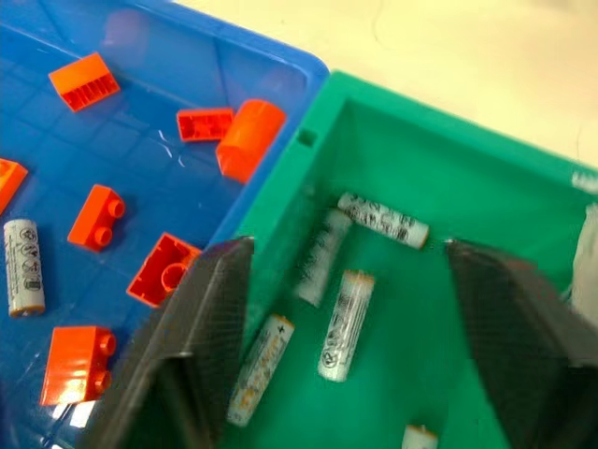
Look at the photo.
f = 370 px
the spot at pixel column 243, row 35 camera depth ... 17.7 cm.
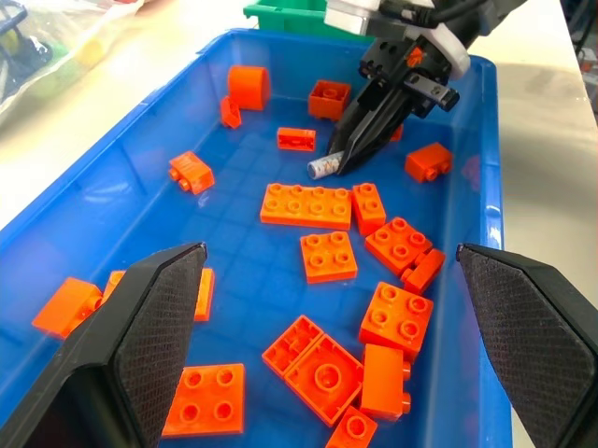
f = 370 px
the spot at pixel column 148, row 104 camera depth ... 24.5 cm.
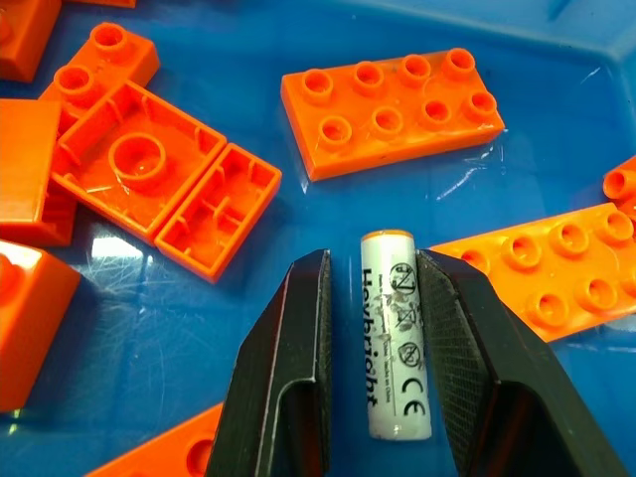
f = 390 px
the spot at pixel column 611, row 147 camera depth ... 13.7 cm.
